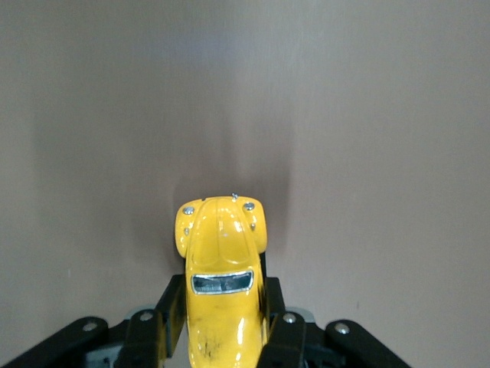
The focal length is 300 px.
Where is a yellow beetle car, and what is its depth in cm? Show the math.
Position in the image: (220, 230)
Endpoints: (186, 281), (263, 281)
Size in pixels = 263 − 186 = 77 px
Real size ≈ 3.6 cm
Depth = focal length × real size / size in pixels = 300 × 3.6 / 77 = 14.0 cm
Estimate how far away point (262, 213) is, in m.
0.15
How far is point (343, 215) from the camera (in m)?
0.17
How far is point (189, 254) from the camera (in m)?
0.14
